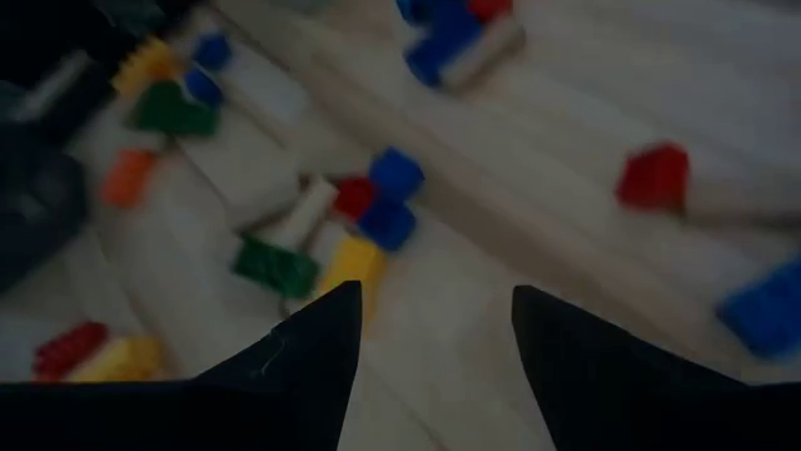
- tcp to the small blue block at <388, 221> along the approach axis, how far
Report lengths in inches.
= 7.3
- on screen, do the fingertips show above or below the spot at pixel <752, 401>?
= above
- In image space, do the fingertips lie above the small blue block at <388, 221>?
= no
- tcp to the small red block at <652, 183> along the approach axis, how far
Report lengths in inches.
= 5.3
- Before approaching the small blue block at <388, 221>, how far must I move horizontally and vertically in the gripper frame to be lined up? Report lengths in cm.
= 2.2 left; 4.5 down
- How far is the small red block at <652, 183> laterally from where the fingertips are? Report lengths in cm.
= 13.5 right
